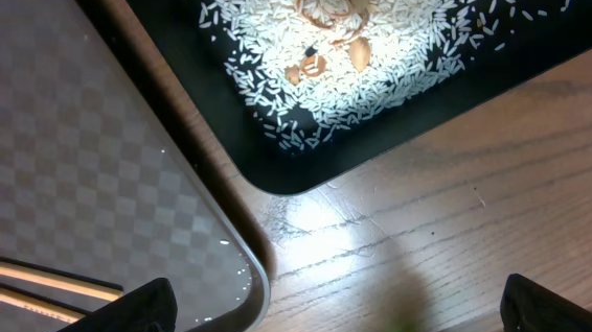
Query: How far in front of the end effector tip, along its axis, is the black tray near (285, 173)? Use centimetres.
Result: That'd be 10.6 centimetres.
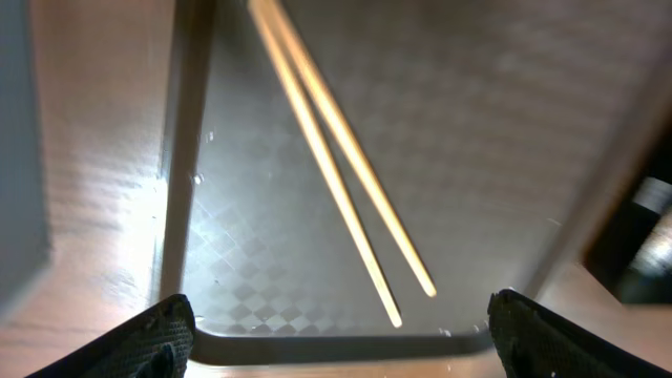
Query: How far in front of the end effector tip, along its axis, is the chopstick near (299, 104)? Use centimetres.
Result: That'd be 10.6 centimetres.
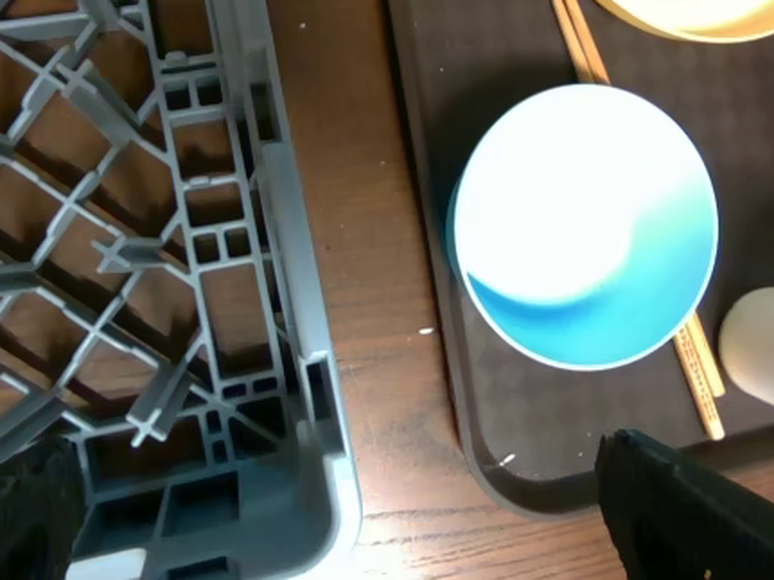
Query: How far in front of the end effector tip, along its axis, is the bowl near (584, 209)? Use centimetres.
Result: That'd be 19.9 centimetres.
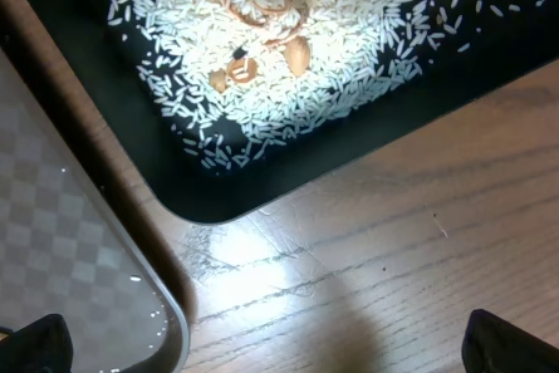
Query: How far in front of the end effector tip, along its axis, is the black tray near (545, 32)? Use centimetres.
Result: That'd be 11.7 centimetres.
